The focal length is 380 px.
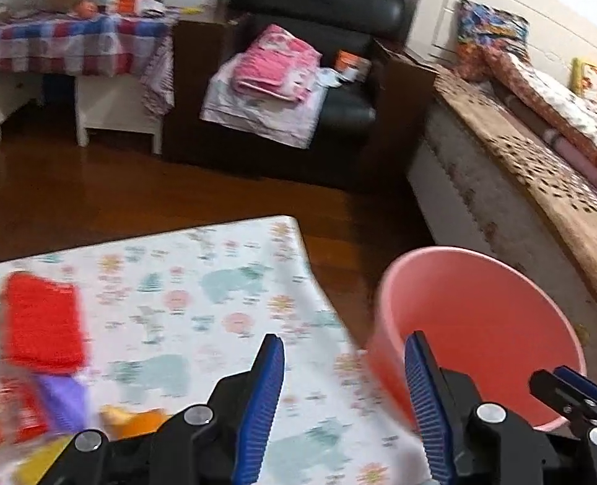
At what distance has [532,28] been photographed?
1.47 meters

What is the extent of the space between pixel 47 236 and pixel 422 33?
1759 mm

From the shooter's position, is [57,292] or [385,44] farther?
[385,44]

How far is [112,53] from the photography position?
1.12m

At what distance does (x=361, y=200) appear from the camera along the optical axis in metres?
1.43

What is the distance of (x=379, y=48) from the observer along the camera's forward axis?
4.392 ft

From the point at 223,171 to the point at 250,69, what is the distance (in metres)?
0.41

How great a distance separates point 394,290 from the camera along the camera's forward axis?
352 millimetres

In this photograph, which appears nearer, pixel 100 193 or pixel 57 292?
pixel 57 292

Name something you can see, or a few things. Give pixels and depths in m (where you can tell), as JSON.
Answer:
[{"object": "black armchair", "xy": [314, 33], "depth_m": 1.468}, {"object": "checked side table", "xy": [41, 44]}, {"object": "floral cloth", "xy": [202, 300], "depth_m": 0.328}]

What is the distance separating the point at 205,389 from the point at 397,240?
3.621ft

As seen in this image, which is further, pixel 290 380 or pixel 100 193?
pixel 100 193

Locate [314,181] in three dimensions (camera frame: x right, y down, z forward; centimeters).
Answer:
(5.9, -22.6, 141.3)

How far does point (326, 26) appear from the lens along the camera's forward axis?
1.49 m

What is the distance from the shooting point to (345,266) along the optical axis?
113.7 centimetres

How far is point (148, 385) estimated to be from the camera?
0.841ft

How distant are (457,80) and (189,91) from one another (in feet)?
3.42

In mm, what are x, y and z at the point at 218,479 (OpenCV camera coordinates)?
(-17, 47, 65)
